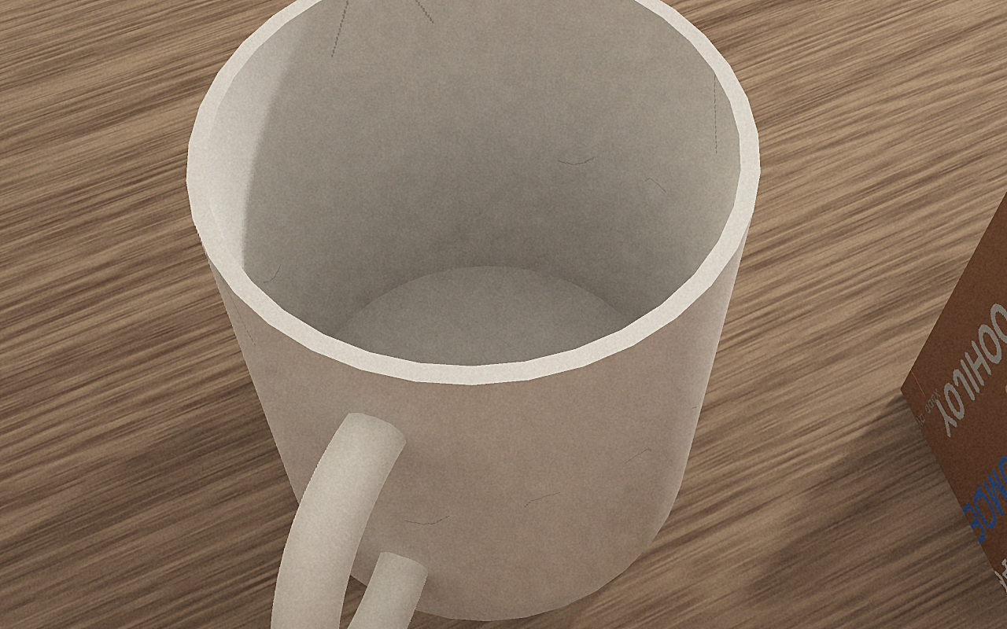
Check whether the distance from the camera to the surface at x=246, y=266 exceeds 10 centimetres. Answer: Yes
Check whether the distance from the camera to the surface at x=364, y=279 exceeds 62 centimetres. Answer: No
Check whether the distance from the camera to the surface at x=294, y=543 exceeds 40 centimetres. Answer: No
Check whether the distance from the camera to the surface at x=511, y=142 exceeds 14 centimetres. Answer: Yes
